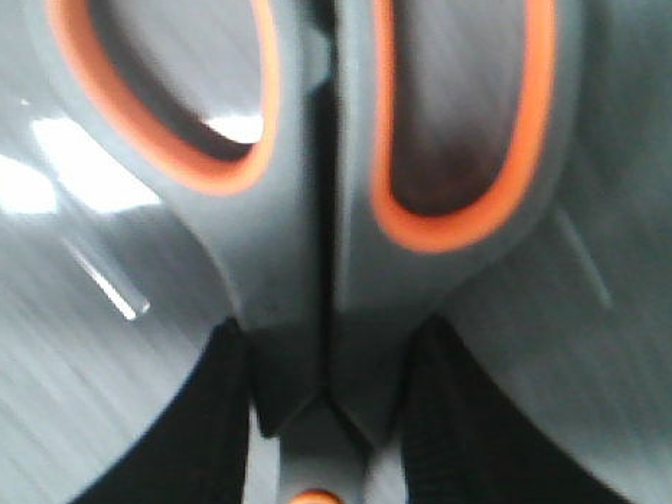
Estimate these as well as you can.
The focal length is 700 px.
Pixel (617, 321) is 0.0 cm above the work surface.
